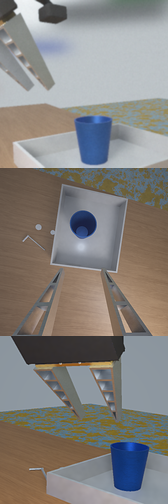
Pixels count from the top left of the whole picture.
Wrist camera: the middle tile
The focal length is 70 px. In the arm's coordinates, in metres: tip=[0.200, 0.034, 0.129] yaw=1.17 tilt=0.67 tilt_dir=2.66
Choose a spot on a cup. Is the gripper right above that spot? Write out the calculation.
Cup: at (83, 224)
Going straight down, the gripper lands at: (80, 259)
Offset right in the image ≈ 0.010 m
Offset up in the image ≈ 0.139 m
Image right, in the arm's axes = (cos(yaw), sin(yaw)) = (cos(1.17), sin(1.17)) = (0.390, 0.921)
Image up, in the arm's axes = (-sin(yaw), cos(yaw)) = (-0.921, 0.390)
Move = offset right × image right + offset up × image up = 0.010 × (0.390, 0.921) + 0.139 × (-0.921, 0.390) = (-0.124, 0.063) m
New position = tip + move = (0.200, 0.034) + (-0.124, 0.063) = (0.076, 0.097) m
Distance to move = √((-0.124)² + 0.063²) = 0.139 m
Lined up (within 0.02 m)? 0.139 ≥ 0.02, so no
